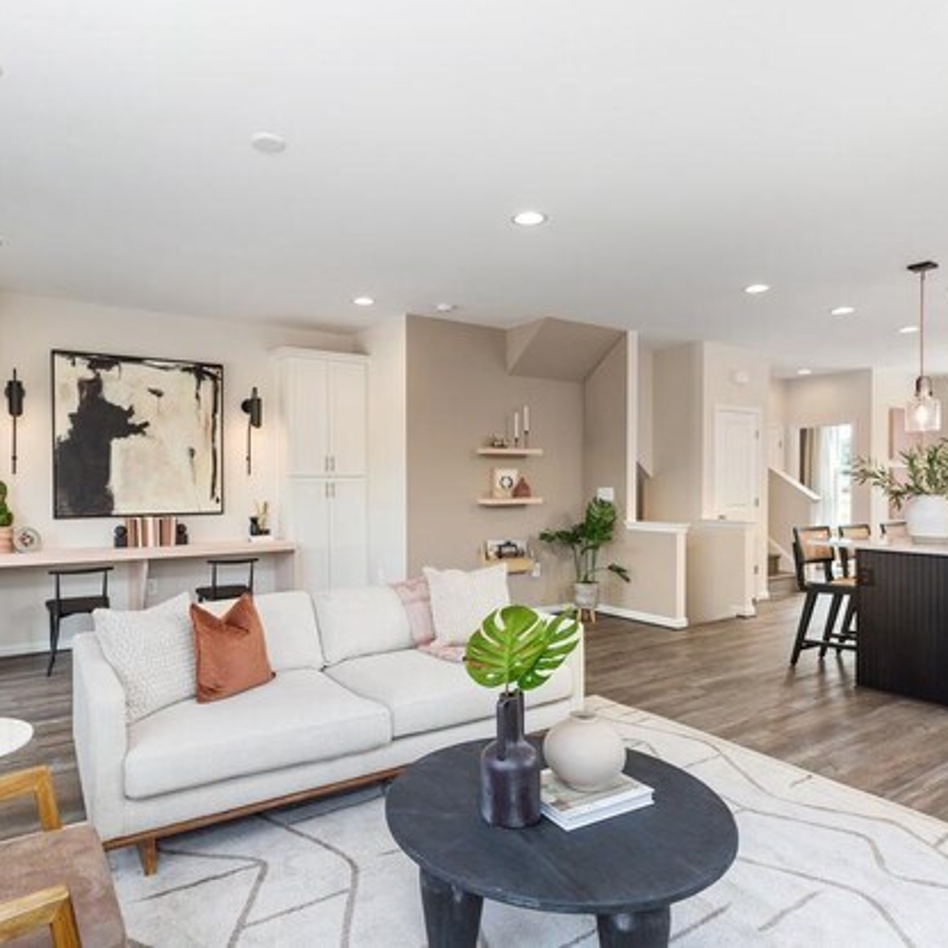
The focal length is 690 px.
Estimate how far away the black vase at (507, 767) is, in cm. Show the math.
Edges: (510, 690), (510, 829)
Physical size ≈ 37.6 cm
Apparent size = 829 − 690 = 139 px
Depth = focal length × physical size / apparent size = 690 × 37.6 / 139 = 186.6 cm
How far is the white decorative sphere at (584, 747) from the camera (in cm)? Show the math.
Edges: (542, 751), (626, 751)
Physical size ≈ 24.2 cm
Apparent size = 626 − 542 = 84 px
Depth = focal length × physical size / apparent size = 690 × 24.2 / 84 = 198.8 cm
